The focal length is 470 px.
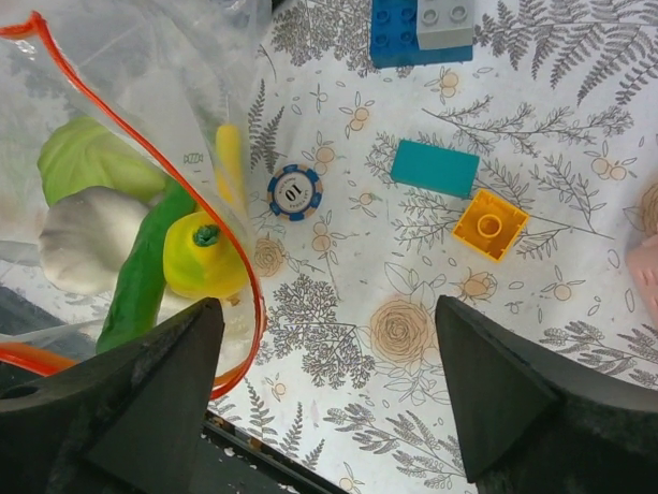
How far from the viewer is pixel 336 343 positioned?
0.304 meters

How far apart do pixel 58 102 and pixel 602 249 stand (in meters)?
0.429

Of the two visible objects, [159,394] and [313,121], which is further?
[313,121]

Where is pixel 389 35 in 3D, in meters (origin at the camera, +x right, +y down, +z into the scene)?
(0.038, -0.134, 0.295)

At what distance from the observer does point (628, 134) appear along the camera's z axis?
0.266m

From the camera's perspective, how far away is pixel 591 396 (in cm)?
6.9

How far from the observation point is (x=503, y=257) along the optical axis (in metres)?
0.258

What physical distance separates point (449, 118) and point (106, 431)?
27.4 centimetres

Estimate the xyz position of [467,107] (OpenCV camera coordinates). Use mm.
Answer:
(88, -88, 295)

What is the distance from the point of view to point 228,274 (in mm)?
156

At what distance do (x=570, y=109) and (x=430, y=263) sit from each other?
0.408ft

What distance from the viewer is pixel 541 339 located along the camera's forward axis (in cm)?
26.9

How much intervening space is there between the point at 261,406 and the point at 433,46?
257 millimetres

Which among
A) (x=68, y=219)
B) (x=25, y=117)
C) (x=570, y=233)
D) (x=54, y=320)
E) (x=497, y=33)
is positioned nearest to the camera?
(x=68, y=219)

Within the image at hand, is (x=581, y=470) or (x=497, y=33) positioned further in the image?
(x=497, y=33)

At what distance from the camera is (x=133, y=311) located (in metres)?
0.155

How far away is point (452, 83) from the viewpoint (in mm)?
299

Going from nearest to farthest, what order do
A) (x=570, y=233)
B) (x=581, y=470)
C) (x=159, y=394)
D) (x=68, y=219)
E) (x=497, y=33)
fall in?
1. (x=581, y=470)
2. (x=159, y=394)
3. (x=68, y=219)
4. (x=570, y=233)
5. (x=497, y=33)

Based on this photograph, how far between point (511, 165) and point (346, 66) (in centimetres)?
13.1

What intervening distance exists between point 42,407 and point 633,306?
286mm

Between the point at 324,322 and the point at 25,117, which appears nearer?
the point at 324,322

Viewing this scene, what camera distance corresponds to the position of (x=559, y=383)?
0.077 meters

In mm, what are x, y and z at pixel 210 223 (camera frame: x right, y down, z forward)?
(-38, -7, 149)
